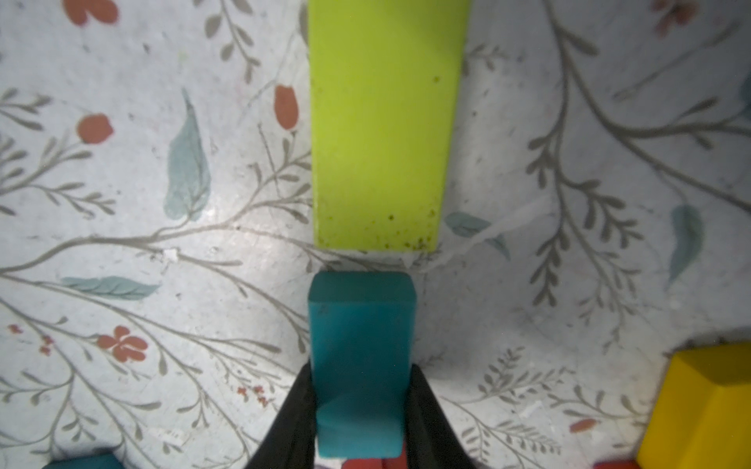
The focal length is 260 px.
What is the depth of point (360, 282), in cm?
7.8
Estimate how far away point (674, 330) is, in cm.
9.3
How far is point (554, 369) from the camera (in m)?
0.10
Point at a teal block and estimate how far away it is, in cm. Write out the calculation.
Position in the image: (361, 305)
Endpoints: (311, 365), (409, 365)
Span in pixels = 409 - 311 = 98 px
True span ~ 2.9 cm
Depth = focal length * true span / span in pixels = 260 * 2.9 / 98 = 7.7 cm
